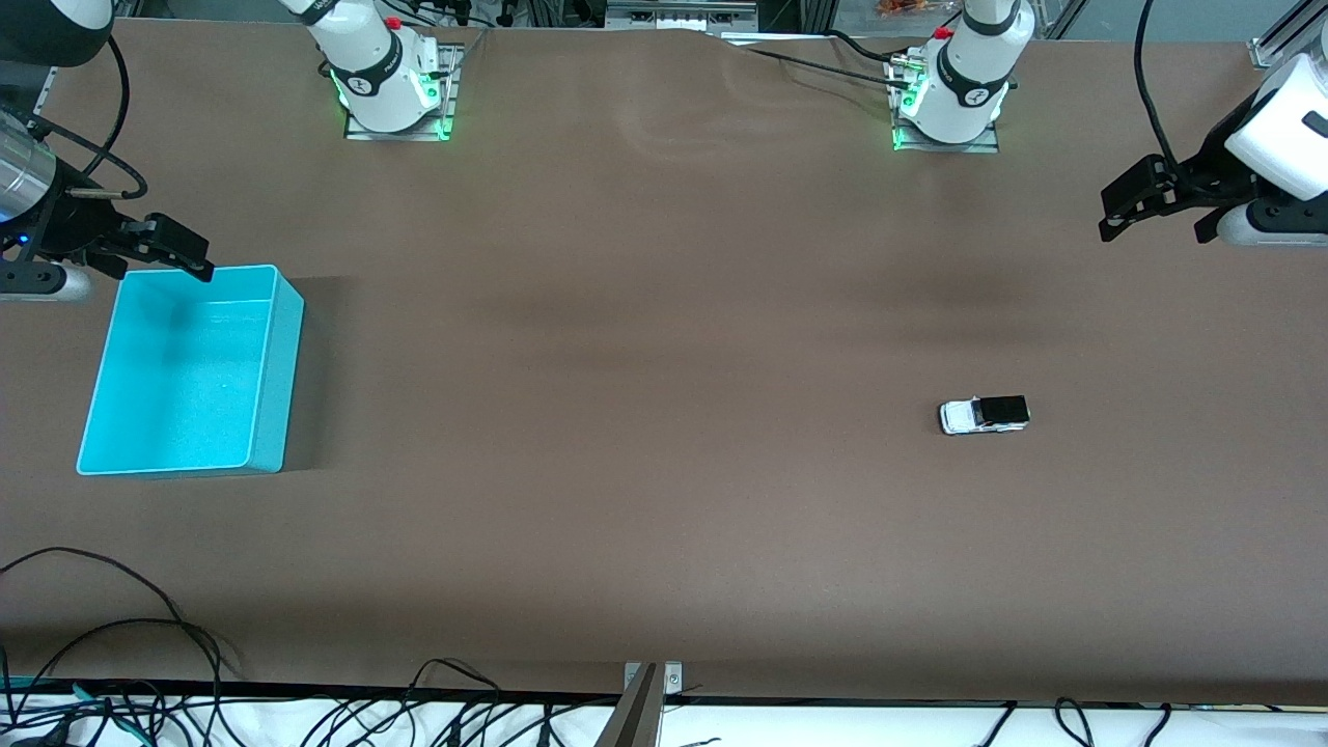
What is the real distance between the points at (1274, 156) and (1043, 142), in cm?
91.0
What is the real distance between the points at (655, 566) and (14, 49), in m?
0.86
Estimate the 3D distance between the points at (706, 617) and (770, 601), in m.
0.10
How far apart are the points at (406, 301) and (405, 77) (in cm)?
40.3
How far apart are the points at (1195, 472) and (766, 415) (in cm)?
67.4
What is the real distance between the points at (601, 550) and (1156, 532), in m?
0.84
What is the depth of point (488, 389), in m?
1.10
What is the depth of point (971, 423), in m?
1.05
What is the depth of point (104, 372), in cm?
101.7
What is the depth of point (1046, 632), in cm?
98.0
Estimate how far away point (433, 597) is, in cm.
99.4
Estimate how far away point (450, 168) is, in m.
1.22
